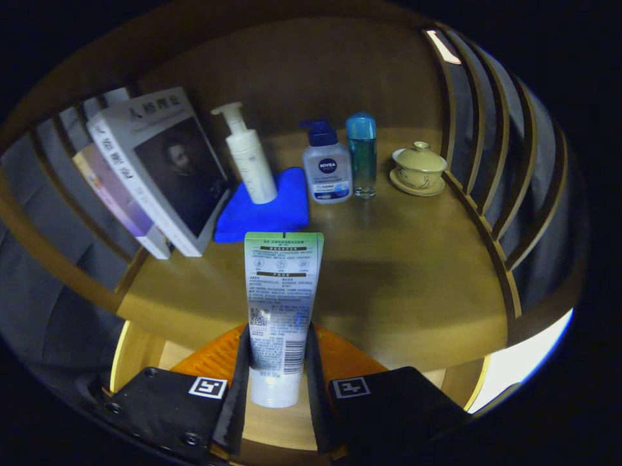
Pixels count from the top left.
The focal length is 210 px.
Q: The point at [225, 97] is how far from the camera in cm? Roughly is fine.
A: 27 centimeters.
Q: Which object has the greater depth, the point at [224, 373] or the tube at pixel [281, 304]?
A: The tube at pixel [281, 304].
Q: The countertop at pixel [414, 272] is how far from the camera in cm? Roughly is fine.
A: 20 centimeters.
